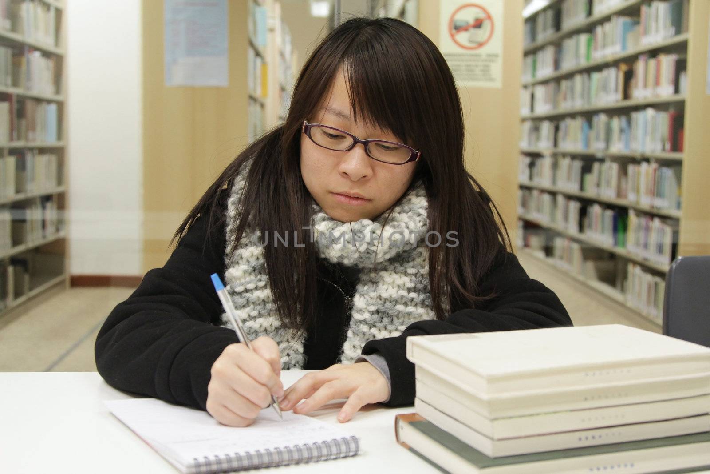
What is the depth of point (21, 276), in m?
3.105
